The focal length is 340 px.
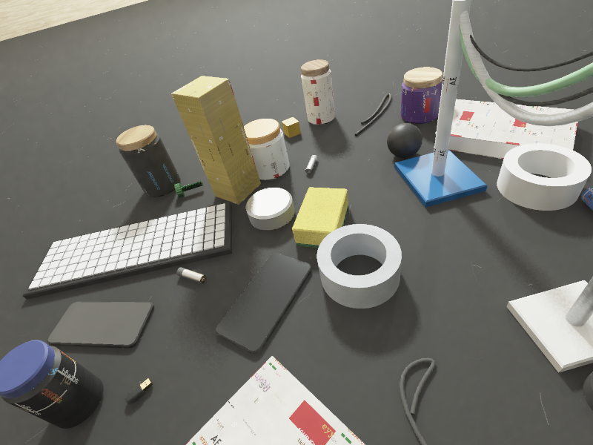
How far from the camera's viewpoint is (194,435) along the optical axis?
1.226 feet

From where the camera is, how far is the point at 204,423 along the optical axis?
38.9cm

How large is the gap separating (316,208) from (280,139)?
0.184 m

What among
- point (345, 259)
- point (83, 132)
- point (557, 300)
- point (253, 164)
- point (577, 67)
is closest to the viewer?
point (557, 300)

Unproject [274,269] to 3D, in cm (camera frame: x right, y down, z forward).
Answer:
(-3.4, 7.3, 52.4)

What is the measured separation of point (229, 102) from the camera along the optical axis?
0.573 metres

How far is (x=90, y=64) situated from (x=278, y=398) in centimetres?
190.1

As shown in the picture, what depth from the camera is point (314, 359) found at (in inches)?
16.58

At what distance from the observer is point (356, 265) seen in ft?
1.685

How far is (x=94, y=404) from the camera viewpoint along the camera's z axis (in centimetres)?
41.4

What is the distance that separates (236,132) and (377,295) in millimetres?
370

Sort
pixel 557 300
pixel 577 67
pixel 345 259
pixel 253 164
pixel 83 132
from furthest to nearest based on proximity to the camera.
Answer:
1. pixel 83 132
2. pixel 577 67
3. pixel 253 164
4. pixel 345 259
5. pixel 557 300

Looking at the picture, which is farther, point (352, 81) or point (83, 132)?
point (83, 132)

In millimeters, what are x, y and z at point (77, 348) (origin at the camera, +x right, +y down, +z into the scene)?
(-316, 182, 491)

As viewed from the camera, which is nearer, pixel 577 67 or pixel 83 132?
pixel 577 67

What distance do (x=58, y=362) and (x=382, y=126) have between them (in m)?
0.725

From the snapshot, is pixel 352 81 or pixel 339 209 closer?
pixel 339 209

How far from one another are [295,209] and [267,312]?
0.725ft

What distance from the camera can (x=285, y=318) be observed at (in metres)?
0.469

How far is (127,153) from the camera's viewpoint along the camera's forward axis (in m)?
0.659

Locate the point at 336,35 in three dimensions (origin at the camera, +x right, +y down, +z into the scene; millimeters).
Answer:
(159, -737, 1340)

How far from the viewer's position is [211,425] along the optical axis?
0.377m

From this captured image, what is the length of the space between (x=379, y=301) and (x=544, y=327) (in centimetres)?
18.5
